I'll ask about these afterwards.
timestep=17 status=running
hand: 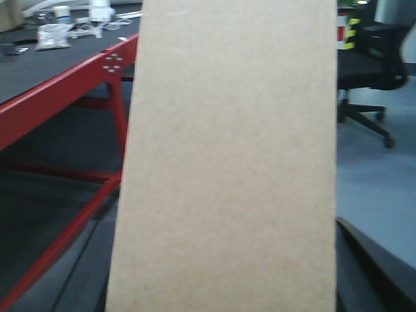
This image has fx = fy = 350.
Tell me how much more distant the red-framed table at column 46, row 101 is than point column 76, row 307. ~916 mm
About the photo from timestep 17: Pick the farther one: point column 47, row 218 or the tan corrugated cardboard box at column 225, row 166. point column 47, row 218
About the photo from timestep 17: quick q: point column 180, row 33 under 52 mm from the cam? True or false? false
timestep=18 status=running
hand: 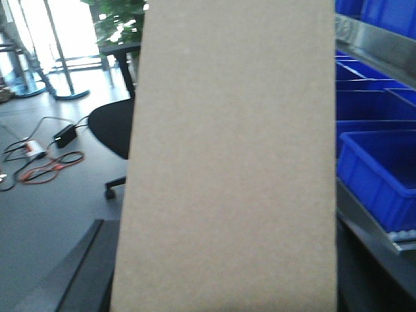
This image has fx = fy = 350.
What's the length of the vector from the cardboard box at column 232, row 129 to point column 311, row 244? ~30 mm
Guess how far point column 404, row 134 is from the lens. ~1048 mm
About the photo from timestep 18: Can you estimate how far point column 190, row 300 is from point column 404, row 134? ~1143 mm
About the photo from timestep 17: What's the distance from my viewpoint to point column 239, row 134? ~83 mm
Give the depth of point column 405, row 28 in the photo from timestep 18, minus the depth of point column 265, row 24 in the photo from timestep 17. 719 mm
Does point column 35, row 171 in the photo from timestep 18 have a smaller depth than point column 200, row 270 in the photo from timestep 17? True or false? false
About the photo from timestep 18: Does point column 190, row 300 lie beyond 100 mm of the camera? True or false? false
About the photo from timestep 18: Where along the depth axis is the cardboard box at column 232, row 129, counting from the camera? ~79 mm
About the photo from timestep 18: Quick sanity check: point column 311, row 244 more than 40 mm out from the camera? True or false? true
